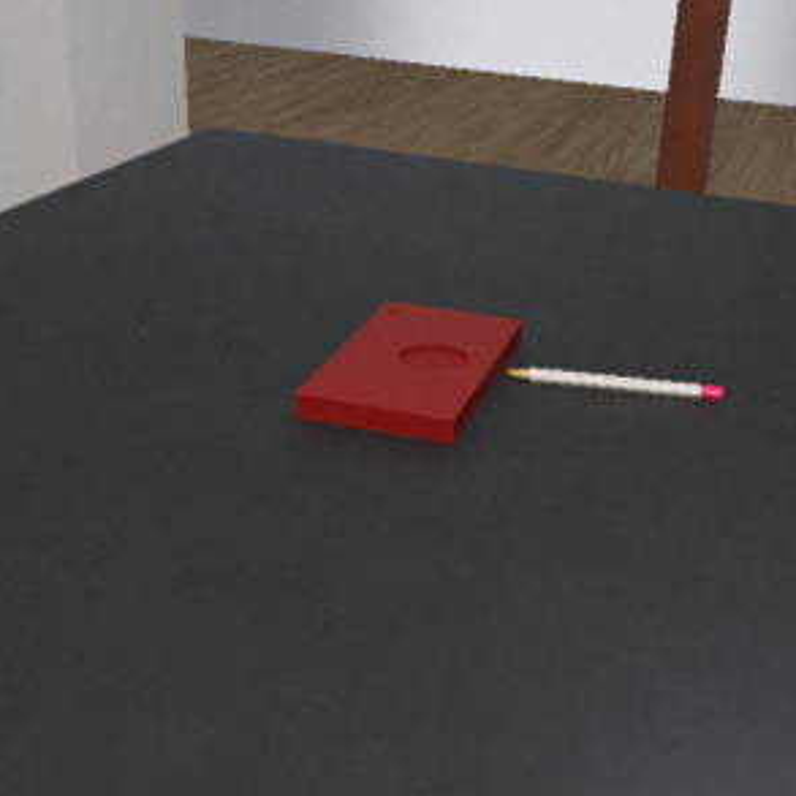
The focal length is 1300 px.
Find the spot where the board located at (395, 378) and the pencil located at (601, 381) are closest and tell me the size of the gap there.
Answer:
Approx. 0.5 centimeters
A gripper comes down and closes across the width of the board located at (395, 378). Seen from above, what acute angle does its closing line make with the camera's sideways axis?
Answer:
Approx. 18°
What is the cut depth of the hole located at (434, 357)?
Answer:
Approx. 0.3 centimeters
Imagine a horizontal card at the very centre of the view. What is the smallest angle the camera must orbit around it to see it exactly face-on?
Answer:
Approx. 66°
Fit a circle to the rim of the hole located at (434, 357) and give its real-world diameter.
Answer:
Approx. 4.1 centimeters
